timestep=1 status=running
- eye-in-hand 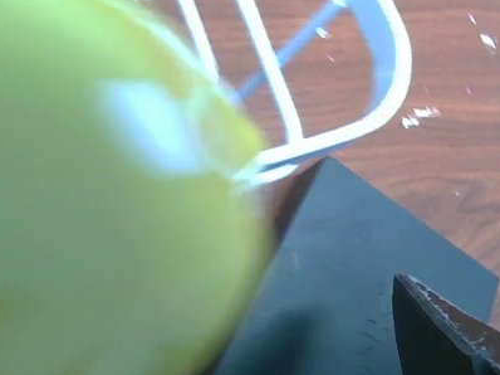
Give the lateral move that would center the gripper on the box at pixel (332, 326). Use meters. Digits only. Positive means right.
0.019
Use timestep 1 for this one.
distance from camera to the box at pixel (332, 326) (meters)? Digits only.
0.180
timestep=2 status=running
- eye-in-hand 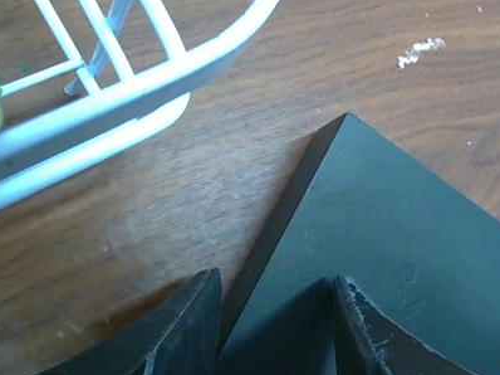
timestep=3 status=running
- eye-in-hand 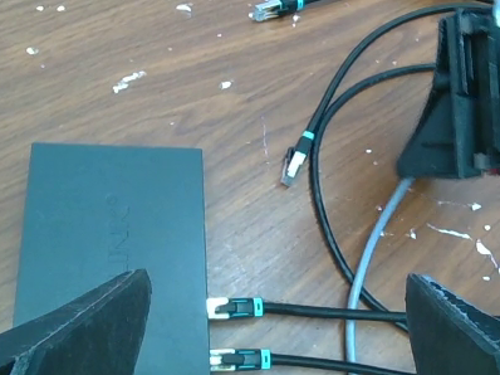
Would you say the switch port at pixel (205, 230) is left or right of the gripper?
left
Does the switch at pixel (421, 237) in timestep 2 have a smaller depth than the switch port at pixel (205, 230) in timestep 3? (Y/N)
Y
